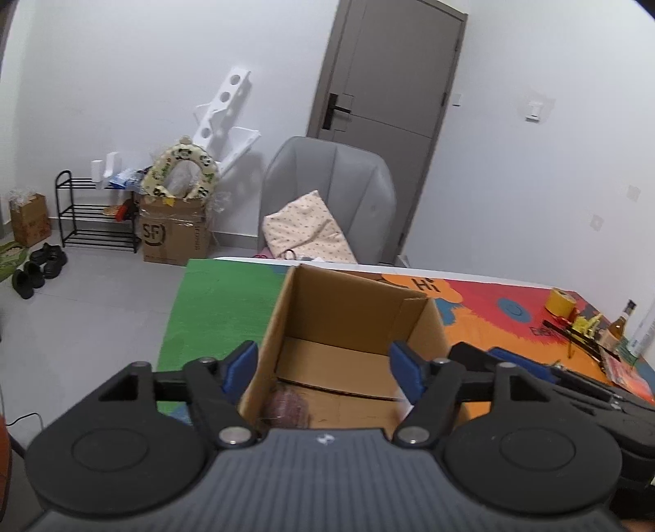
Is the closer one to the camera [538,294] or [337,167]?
[538,294]

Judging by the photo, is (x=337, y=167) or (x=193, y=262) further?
(x=337, y=167)

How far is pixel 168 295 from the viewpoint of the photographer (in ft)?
4.800

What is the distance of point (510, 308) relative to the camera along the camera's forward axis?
0.575 m

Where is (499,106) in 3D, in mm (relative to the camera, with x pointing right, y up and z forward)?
(944, 908, 1272)

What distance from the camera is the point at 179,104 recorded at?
1.471 m

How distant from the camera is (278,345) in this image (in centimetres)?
29.3

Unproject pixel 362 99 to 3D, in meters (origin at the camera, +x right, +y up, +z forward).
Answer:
(0.239, 1.093, 1.681)

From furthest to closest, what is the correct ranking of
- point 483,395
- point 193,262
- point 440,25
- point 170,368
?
point 440,25
point 193,262
point 170,368
point 483,395

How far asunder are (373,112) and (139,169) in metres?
1.531

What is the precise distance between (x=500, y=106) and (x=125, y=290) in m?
2.266

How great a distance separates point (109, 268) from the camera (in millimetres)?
1516

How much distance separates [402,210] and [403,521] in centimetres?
223.6

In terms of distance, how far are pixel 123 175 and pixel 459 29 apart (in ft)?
7.969

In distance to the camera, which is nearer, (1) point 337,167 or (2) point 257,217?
(1) point 337,167

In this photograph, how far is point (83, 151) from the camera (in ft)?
4.688

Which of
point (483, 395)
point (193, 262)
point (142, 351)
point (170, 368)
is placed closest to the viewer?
point (483, 395)

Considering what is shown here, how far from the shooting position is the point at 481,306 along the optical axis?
0.553 metres

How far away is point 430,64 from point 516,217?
47.48 inches

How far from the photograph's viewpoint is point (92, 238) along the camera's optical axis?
167.1 cm

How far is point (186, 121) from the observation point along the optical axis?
1539 millimetres

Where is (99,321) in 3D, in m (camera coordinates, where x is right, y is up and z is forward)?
(-1.085, -0.229, 1.169)

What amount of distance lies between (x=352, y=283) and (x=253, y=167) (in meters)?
1.683
